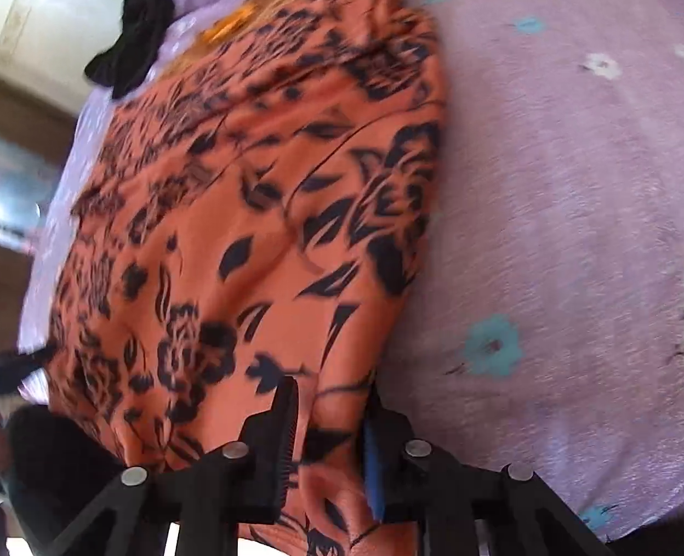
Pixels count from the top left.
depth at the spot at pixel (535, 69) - 11.9 cm
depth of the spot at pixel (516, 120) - 11.7 cm
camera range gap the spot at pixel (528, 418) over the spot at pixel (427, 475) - 2.5 cm
